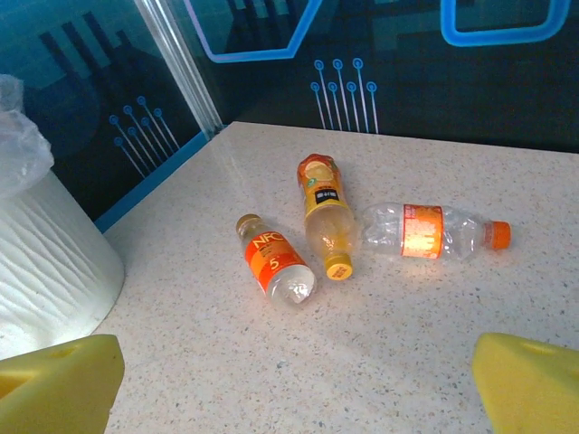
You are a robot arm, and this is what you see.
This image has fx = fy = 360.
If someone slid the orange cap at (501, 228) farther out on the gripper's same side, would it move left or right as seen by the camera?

Right.

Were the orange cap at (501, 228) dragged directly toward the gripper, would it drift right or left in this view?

Left.

